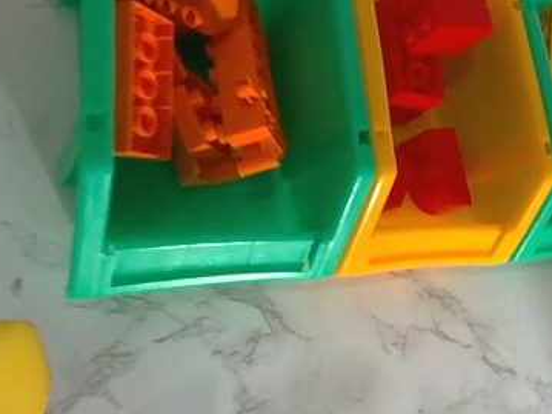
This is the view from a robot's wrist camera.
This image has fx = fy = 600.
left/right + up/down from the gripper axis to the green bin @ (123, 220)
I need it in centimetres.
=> left by 10, then down by 9
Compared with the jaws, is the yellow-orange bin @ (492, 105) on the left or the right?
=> right
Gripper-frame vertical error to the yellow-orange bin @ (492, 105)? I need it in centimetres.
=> down by 7
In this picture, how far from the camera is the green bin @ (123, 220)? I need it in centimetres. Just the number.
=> 28
